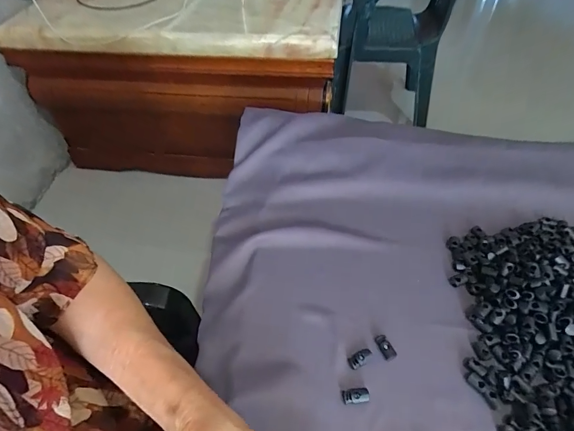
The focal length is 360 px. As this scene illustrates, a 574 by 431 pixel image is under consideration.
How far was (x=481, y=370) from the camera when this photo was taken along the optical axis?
11.79 inches

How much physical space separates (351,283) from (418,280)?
6.9cm

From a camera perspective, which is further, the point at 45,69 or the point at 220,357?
the point at 45,69

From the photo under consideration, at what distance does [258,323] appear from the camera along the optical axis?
0.331 m

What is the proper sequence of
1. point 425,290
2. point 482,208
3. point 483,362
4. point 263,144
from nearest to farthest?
1. point 483,362
2. point 425,290
3. point 482,208
4. point 263,144

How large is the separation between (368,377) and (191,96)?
3.144ft

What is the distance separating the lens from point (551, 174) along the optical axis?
44.1cm

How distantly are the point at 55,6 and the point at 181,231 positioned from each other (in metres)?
0.827

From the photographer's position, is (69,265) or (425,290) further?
(425,290)

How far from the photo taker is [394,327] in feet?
1.093

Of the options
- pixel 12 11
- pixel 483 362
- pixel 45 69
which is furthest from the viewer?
pixel 45 69

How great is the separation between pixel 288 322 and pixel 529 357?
8.06 inches

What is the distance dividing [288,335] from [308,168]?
0.706 ft

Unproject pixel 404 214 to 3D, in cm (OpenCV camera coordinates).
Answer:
(13.5, -0.1, 41.7)

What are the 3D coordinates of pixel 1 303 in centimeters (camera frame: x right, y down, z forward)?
(-18.6, 5.7, 23.6)

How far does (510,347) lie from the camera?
1.011 ft

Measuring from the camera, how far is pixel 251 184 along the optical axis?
453 millimetres

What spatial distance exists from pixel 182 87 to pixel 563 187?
37.10 inches

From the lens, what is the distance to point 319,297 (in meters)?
0.350

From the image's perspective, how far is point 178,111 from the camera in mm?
1104

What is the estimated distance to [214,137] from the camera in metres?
1.135

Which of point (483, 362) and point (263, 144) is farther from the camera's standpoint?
point (263, 144)

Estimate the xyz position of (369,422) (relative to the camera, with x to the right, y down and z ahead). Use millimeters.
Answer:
(64, 160, 281)
